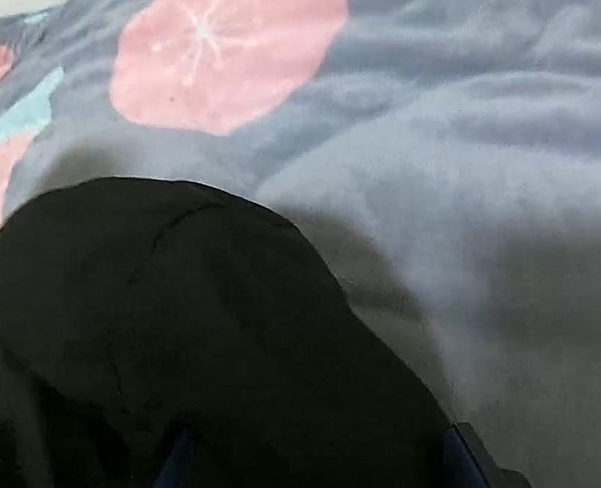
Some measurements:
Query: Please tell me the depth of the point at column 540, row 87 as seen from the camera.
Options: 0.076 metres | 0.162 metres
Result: 0.162 metres
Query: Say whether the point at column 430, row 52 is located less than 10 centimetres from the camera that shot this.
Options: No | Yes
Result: No
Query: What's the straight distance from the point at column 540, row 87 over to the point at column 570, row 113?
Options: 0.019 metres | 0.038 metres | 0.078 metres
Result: 0.019 metres
